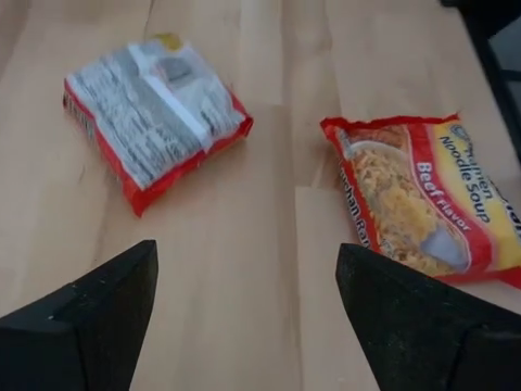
If a laser dot intended for the silver-red packet at pixel (155, 103) fell on the orange-red packet at pixel (435, 203), would the dot be off to the right or left of where it should be?
right

If some code reports x(the orange-red packet at pixel (435, 203)) > x(the silver-red packet at pixel (155, 103)) for this photo, which way across the image, left or right, does its x-axis run?
right

